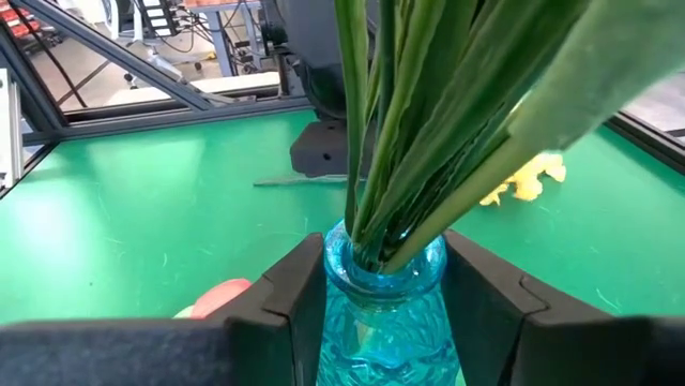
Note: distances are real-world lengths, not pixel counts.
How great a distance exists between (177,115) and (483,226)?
17.26 inches

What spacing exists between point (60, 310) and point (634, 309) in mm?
425

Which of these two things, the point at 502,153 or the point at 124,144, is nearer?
the point at 502,153

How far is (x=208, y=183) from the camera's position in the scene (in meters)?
0.393

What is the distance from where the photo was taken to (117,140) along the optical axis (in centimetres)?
49.2

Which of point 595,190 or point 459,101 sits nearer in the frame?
point 459,101

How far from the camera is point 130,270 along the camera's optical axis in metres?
0.299

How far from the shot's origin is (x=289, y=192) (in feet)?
1.210

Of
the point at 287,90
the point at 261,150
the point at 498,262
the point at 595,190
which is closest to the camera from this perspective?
the point at 498,262

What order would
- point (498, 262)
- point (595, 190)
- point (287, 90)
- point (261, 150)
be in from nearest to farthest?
point (498, 262)
point (595, 190)
point (261, 150)
point (287, 90)

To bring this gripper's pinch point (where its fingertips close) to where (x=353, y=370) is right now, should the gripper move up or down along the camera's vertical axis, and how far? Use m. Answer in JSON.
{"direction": "down", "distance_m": 0.030}

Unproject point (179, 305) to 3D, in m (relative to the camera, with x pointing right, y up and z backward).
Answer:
(-0.125, -0.088, -0.267)

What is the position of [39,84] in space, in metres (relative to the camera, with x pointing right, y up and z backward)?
(-0.409, 0.146, -0.466)

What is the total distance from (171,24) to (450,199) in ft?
6.791

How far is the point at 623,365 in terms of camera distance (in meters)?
0.041

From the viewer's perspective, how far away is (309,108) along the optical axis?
52.2 cm

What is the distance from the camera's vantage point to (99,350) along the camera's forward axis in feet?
0.113

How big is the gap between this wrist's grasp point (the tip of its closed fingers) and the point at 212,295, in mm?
160

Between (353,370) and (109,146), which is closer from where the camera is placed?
(353,370)

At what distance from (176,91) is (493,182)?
20.62 inches

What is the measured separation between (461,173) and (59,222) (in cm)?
43.1

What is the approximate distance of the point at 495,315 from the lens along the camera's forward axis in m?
0.069

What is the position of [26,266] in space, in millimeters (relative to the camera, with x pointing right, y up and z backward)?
(-286, -68, -312)

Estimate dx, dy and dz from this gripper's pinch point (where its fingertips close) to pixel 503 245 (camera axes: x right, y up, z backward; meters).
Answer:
(0.127, -0.026, -0.180)

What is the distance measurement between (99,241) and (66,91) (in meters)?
0.353

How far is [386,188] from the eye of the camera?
0.075 m

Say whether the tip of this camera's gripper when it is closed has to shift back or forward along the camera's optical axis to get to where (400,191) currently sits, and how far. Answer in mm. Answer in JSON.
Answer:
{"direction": "back", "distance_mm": 37}
